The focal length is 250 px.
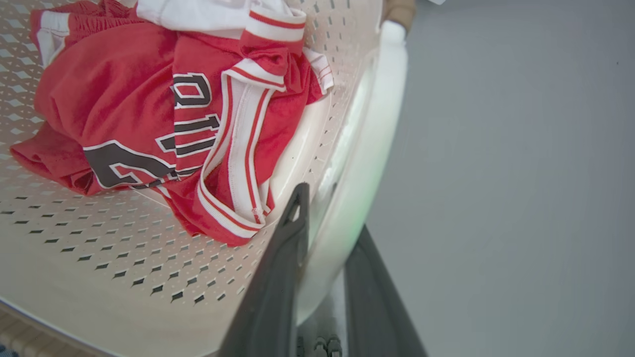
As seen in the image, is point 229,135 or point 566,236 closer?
point 229,135

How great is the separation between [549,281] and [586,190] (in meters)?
0.173

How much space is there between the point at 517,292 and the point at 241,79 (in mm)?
523

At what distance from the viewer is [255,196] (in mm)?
228

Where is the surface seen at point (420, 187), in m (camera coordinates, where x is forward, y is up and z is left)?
(0.401, -0.022, -0.172)

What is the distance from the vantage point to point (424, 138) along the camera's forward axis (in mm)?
413

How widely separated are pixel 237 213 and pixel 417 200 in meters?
0.292

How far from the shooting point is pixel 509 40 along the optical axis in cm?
40.1

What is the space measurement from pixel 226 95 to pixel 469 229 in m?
0.412

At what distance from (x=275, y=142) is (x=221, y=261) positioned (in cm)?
12.0

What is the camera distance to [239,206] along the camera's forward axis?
0.734 feet

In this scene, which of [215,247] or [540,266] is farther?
[540,266]

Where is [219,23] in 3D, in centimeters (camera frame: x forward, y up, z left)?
(20.2, 12.6, 8.1)

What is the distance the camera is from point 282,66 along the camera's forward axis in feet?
0.688

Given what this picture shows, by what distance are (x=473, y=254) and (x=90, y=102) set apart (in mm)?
518

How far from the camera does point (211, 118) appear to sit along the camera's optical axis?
0.688 ft

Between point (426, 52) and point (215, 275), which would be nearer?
point (215, 275)

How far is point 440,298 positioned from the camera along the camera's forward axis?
1.301 ft

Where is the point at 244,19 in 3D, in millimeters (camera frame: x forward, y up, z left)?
(198, 127, 58)

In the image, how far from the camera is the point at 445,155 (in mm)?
413

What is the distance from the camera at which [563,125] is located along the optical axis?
0.406 m
